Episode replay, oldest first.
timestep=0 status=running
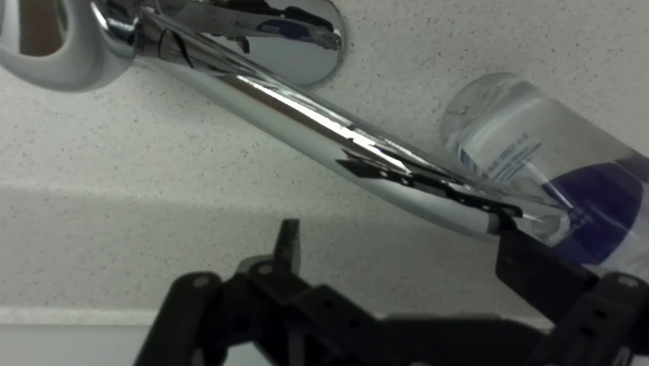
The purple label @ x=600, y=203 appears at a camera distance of 0.193 m.
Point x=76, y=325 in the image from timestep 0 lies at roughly 0.205 m from the camera.
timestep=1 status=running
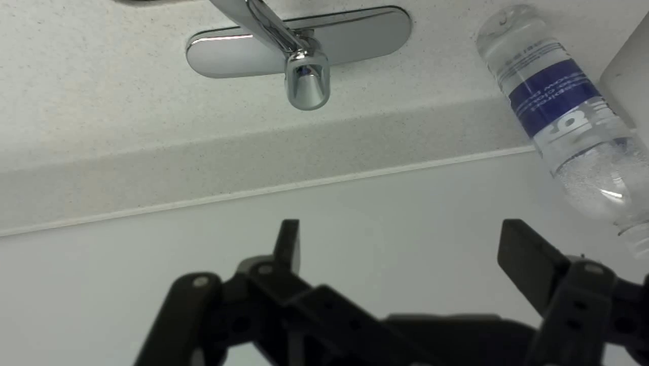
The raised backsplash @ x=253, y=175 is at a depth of 0.491 m.
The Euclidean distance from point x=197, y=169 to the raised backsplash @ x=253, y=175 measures 0.077 m.
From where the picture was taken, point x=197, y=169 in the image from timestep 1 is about 0.496 m away.
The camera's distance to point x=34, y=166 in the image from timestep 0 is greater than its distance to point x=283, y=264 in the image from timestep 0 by 0.128 m.
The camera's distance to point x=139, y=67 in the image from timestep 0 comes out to 0.227 m.
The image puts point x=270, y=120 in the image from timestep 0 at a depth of 0.154 m.
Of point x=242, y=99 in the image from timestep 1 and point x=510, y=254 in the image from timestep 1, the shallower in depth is point x=510, y=254 in the image from timestep 1.
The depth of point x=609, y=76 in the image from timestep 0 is 0.286 m.
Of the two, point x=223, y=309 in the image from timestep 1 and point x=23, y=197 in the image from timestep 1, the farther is point x=23, y=197 in the image from timestep 1.
